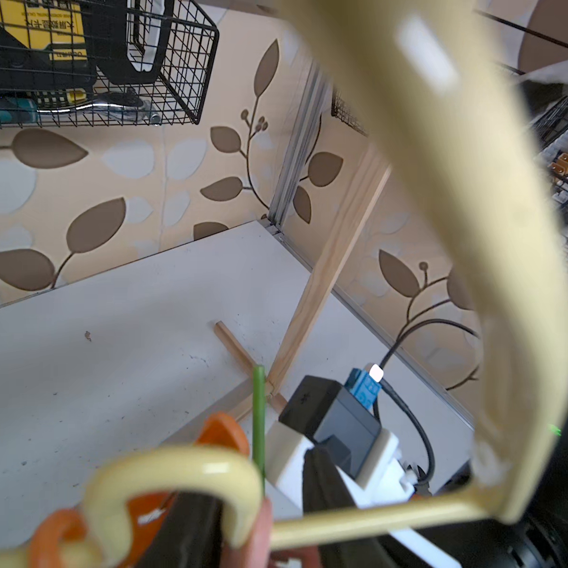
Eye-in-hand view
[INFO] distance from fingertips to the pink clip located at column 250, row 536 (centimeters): 3
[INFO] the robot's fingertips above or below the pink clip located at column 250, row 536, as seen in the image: above
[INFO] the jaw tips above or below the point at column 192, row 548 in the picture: above
